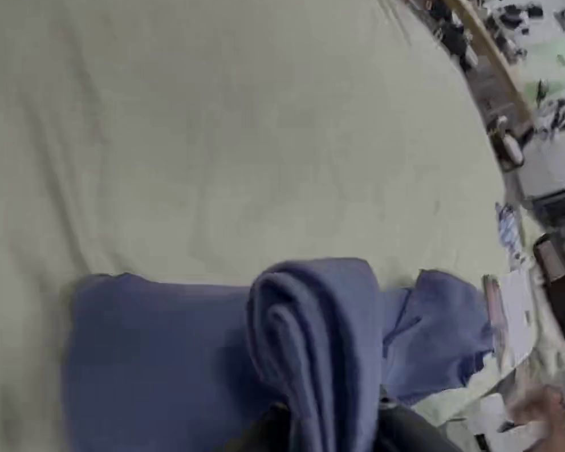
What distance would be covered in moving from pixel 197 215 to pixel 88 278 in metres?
0.09

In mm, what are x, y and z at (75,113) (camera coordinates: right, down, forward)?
(-146, -78, 192)

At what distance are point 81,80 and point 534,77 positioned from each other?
5.60 meters

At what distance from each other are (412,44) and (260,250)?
772 millimetres

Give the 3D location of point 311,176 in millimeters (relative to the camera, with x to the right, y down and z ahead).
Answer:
(28, -49, 319)

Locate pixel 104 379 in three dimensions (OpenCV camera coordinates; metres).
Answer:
(-0.096, 0.078, 0.144)

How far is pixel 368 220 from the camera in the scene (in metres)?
0.36

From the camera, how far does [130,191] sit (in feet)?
0.67

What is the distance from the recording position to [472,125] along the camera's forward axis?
87.8 cm

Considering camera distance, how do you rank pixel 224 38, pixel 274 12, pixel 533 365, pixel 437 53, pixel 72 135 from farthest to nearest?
pixel 533 365
pixel 437 53
pixel 274 12
pixel 224 38
pixel 72 135

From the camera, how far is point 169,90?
0.24m

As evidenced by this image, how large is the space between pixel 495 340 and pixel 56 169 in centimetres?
67.6

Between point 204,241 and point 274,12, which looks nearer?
point 204,241

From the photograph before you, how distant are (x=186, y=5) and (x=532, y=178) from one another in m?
5.17

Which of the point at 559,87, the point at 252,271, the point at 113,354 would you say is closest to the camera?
the point at 113,354

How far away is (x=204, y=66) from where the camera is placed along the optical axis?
27.7 centimetres

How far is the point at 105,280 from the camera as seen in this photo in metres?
0.17

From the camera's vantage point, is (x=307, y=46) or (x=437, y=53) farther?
(x=437, y=53)

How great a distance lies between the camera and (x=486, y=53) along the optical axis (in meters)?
1.40

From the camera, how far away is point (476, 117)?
3.247 feet

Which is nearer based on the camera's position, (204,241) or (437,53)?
(204,241)

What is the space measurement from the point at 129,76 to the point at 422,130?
1.663 ft

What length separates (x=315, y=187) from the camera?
317 millimetres
